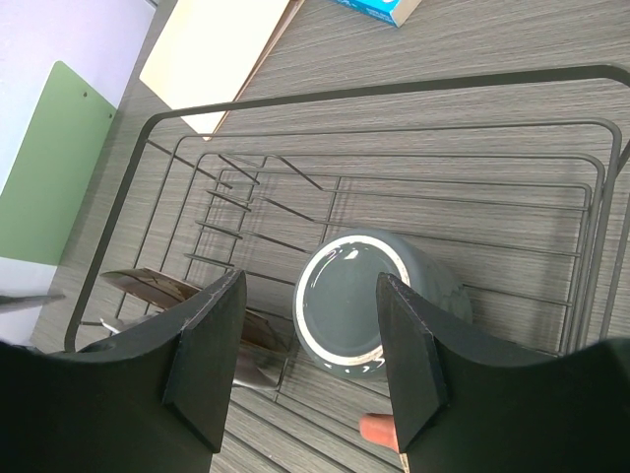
Input: Give me the range from the camera to the spot at (140, 190). Answer in centimeters. Leave out the unit.
Output: 58.6
Input: Work out which of the spot at (461, 383) and the spot at (319, 67) is closer to the camera.
Output: spot at (461, 383)
Input: Can you tell how far the spot at (551, 126) is from the camera (centimeters)? Leave out the unit.
Output: 28.2
Input: Along the viewing direction, how far away is the spot at (157, 380) (centimeters)? Leave out the unit.
Output: 6.9
